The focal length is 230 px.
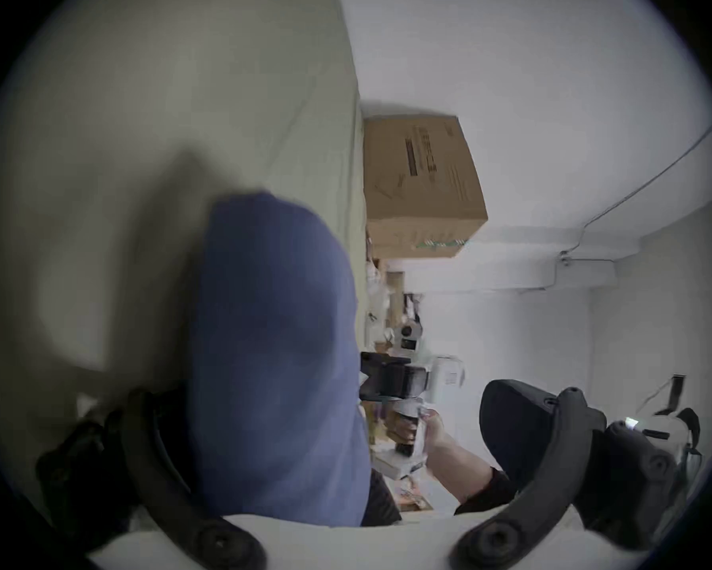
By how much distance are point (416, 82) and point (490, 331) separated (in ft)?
7.129

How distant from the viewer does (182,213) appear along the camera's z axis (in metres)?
0.049

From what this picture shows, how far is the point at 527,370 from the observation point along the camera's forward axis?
1849 mm

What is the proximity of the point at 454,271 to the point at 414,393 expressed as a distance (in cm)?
212.0

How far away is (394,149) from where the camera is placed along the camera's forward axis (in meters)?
0.851

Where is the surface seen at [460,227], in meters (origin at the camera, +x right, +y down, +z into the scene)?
(0.423, -0.230, 0.834)

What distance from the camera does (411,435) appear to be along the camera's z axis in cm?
26.4

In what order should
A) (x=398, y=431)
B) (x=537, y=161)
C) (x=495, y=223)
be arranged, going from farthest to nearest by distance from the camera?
(x=495, y=223)
(x=537, y=161)
(x=398, y=431)

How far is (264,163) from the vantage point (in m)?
0.092

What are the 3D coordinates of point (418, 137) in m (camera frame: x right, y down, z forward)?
(0.282, -0.666, 0.854)

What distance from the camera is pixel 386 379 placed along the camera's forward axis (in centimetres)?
20.8

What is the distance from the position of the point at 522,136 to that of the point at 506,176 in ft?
1.283

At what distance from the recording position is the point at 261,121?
82mm

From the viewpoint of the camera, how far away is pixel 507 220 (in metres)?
1.819

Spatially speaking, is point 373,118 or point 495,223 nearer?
point 373,118

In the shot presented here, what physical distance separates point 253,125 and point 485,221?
902mm

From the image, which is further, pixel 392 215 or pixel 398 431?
pixel 392 215

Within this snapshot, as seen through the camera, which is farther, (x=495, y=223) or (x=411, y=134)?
(x=495, y=223)

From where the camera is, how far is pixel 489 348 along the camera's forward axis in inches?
77.22

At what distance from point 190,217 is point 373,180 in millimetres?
879

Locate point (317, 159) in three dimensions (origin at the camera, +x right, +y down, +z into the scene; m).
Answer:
(-0.035, -0.111, 0.178)

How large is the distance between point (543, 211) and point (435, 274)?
127.3 cm

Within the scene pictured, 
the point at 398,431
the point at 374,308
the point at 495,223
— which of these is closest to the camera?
the point at 398,431
